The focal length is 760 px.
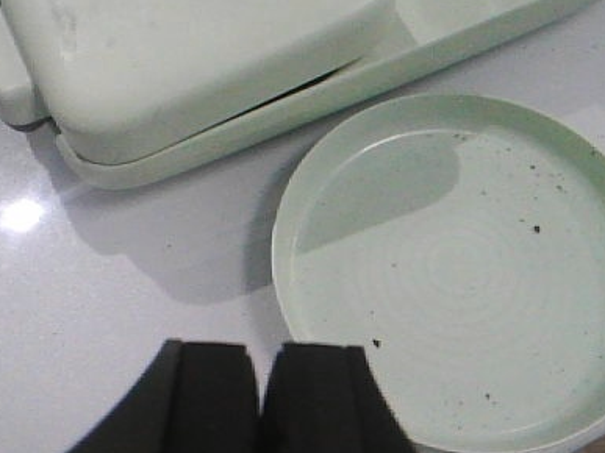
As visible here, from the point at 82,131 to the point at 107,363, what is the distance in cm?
11.5

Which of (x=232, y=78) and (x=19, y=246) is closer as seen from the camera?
(x=232, y=78)

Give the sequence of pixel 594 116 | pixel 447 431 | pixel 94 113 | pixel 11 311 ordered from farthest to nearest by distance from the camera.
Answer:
pixel 594 116 → pixel 11 311 → pixel 447 431 → pixel 94 113

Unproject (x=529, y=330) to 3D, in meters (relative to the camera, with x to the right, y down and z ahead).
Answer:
(0.108, 0.049, 0.372)

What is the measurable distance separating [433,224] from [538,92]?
10.6 centimetres

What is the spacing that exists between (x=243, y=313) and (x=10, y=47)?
0.16m

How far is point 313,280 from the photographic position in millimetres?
378

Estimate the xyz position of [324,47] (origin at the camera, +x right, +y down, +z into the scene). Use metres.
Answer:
(0.009, -0.078, 0.337)

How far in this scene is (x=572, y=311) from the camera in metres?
0.38

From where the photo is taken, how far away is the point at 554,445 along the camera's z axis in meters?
0.36

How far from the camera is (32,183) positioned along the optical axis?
1.322 ft

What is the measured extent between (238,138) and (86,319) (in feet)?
0.38

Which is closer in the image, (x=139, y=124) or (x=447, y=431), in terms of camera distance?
(x=139, y=124)

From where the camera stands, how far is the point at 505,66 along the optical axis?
17.38 inches

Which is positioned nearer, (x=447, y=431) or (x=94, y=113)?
(x=94, y=113)

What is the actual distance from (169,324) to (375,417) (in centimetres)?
28.8

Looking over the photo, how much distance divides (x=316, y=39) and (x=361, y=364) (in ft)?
0.80

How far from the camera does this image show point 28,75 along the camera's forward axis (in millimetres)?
331

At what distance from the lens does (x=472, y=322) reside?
14.68 inches

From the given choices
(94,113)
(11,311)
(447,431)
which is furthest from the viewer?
(11,311)

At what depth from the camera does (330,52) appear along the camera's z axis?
0.34 metres

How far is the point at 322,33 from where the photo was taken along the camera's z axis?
0.33 m

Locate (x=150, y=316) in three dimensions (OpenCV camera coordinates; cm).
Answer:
(-7.5, 4.4, 37.5)
